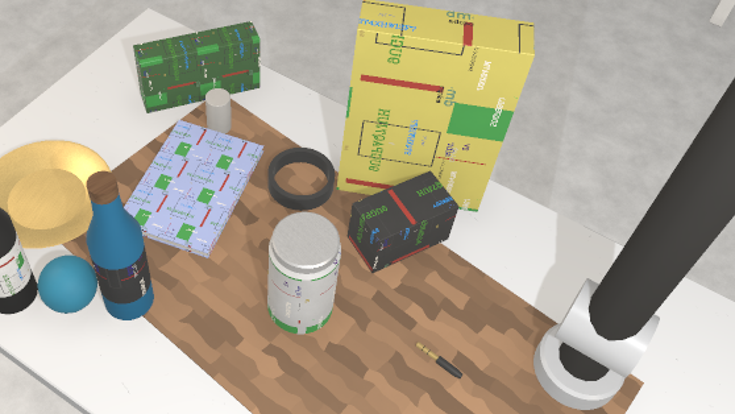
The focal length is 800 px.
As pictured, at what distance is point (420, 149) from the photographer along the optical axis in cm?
101.7

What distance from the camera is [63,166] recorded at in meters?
1.066

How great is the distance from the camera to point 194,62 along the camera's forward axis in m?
1.107

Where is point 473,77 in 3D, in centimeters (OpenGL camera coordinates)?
(11.9, 14.6, -90.9)

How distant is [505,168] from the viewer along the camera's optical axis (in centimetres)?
196.8

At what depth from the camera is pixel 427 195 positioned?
40.07 inches

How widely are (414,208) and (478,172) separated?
10.2cm

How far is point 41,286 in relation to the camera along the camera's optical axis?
0.906 meters

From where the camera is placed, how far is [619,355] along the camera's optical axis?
85.8cm

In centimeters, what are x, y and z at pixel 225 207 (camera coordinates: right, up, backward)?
(-18.7, -0.1, -104.9)

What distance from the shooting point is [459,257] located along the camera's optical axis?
1.059 m

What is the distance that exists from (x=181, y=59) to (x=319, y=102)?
0.220m

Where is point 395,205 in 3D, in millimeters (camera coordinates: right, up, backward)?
(35, 3, -1004)

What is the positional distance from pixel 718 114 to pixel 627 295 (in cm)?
23.8

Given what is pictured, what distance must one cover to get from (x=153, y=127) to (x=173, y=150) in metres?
0.067

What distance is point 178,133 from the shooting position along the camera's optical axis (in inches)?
43.89
